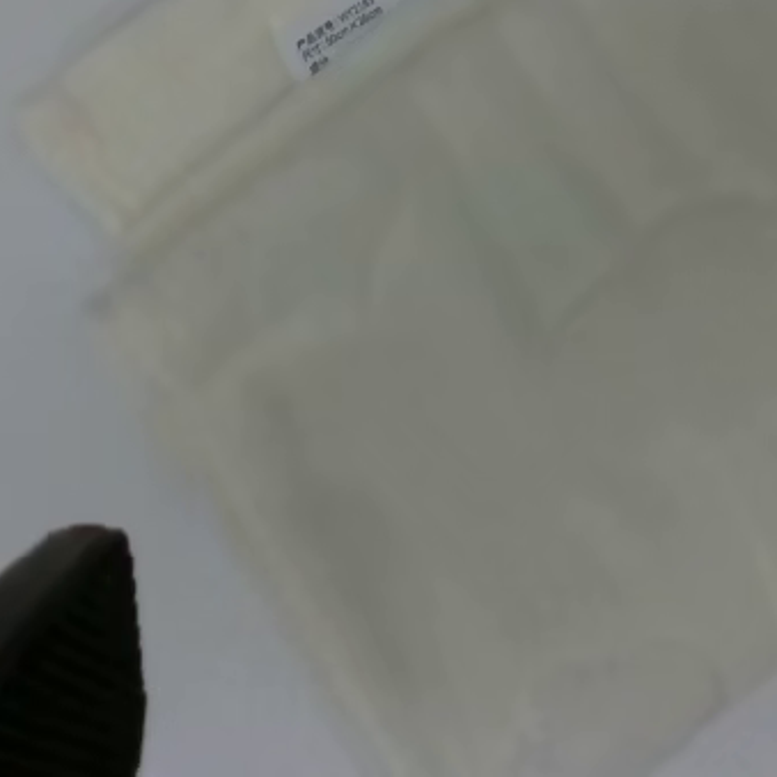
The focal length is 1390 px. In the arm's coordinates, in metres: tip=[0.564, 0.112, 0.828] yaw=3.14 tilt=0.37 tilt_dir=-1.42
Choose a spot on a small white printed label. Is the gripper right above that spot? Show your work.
Small white printed label: pixel (349, 35)
Spot straight below the gripper: (560, 393)
Offset right in the image ≈ -0.034 m
Offset up in the image ≈ 0.060 m
Image right, in the arm's axes = (cos(yaw), sin(yaw)) = (cos(3.14), sin(3.14)) = (-1.000, 0.002)
Image up, in the arm's axes = (-sin(yaw), cos(yaw)) = (-0.002, -1.000)
Move = offset right · image right + offset up · image up = -0.034 · (-1.000, 0.002) + 0.060 · (-0.002, -1.000) = (0.034, -0.060) m
Target = tip + move = (0.564, 0.112) + (0.034, -0.060) = (0.598, 0.052) m
Length of the move = √(0.034² + (-0.060)²) = 0.069 m
Lined up (within 0.02 m)? 0.069 ≥ 0.02, so no
